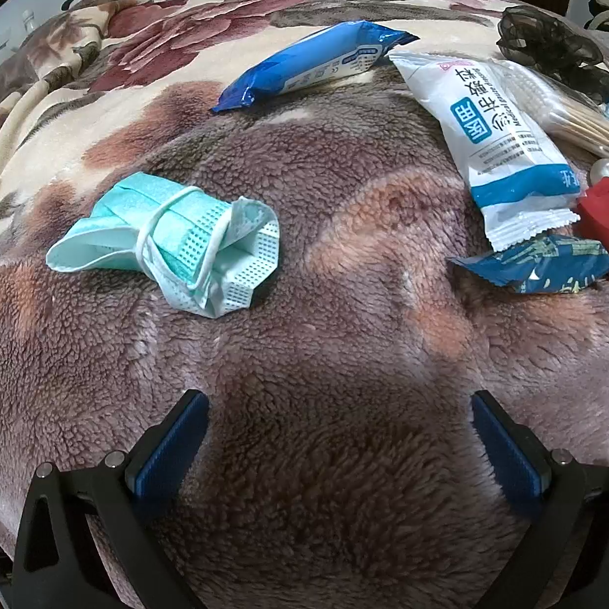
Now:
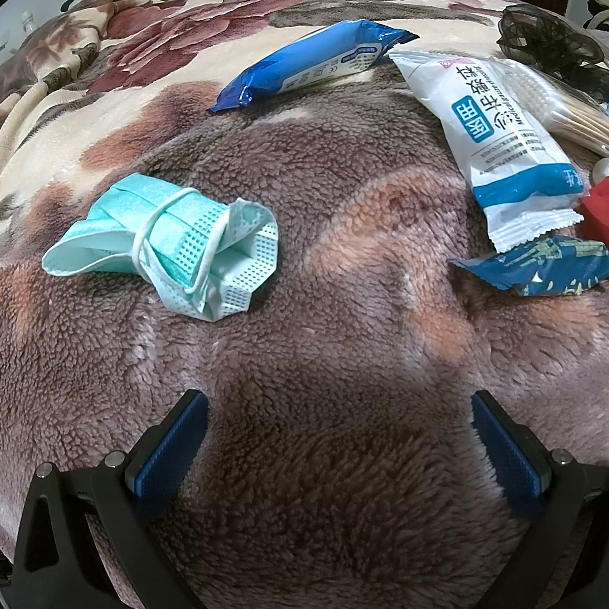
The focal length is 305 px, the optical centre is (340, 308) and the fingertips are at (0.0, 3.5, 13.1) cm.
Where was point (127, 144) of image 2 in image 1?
[129, 143]
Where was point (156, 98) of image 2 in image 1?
[158, 97]
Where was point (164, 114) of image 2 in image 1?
[166, 113]
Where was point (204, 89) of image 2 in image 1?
[206, 89]
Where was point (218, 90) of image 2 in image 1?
[219, 90]
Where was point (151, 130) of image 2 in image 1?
[153, 130]
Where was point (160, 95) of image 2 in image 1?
[162, 94]
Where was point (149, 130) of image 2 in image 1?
[151, 130]
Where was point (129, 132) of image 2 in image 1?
[132, 131]
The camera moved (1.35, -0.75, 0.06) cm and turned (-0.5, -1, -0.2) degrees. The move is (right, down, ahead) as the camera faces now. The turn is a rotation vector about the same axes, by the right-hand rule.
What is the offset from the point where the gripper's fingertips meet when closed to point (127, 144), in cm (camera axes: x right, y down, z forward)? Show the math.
Match in image 1: (129, 143)
Lens distortion: too large to triangulate
Depth by eye ≈ 13.8 cm
Right of the camera ≈ -13.7 cm
Down from the camera ≈ -10.5 cm
From the fingertips = (right, down, depth) - fingertips = (-13.7, -10.5, 13.8) - (0.0, 3.5, 13.1) = (-13.7, -14.0, 0.7) cm
Between the fingers? no
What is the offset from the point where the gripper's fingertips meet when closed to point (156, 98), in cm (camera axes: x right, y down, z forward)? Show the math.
Match in image 1: (158, 97)
Lens distortion: too large to triangulate
Depth by eye ≈ 16.7 cm
Right of the camera ≈ -14.8 cm
Down from the camera ≈ -16.9 cm
From the fingertips = (right, down, depth) - fingertips = (-14.8, -16.9, 16.7) - (0.0, 3.5, 13.1) = (-14.8, -20.4, 3.6) cm
Between the fingers? no
